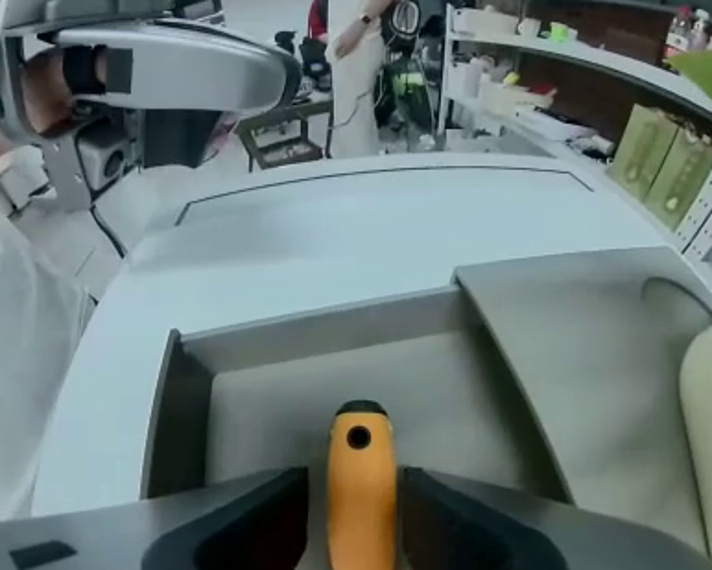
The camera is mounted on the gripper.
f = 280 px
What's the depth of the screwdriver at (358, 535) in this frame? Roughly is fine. 0.07 m
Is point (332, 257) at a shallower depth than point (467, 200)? yes
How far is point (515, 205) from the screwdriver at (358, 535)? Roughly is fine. 0.30 m
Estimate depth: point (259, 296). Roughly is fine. 0.18 m
